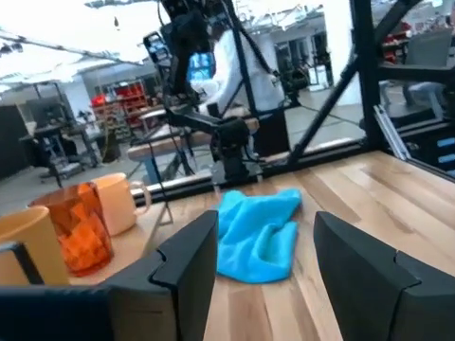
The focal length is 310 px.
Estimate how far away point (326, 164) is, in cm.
77.4
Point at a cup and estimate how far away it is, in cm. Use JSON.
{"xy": [120, 212], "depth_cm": 52.8}
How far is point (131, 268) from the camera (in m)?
0.067
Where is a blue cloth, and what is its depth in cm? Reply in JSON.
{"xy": [257, 228], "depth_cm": 50.3}
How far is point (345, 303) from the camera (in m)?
0.081
